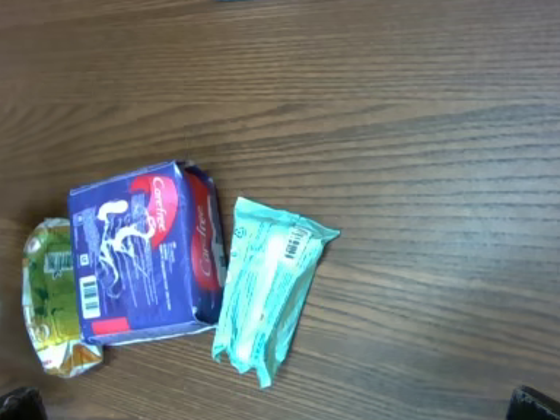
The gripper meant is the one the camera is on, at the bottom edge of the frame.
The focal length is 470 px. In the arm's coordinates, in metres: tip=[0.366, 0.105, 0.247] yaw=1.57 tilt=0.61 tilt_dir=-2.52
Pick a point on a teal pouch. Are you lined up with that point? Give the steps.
Teal pouch: at (279, 239)
Going straight down, the gripper lands at: (414, 308)
Error right in the image ≈ -0.094 m
Error up in the image ≈ 0.049 m
Image right, in the arm's axes = (cos(yaw), sin(yaw)) = (cos(1.57), sin(1.57)) = (0.001, 1.000)
Image up, in the arm's axes = (-sin(yaw), cos(yaw)) = (-1.000, 0.001)
Move = error right × image right + error up × image up = -0.094 × (0.001, 1.000) + 0.049 × (-1.000, 0.001) = (-0.049, -0.094) m
New position = tip + move = (0.366, 0.105) + (-0.049, -0.094) = (0.317, 0.011) m
Distance to move = √((-0.049)² + (-0.094)²) = 0.106 m
Lined up (within 0.02 m)? 0.106 ≥ 0.02, so no
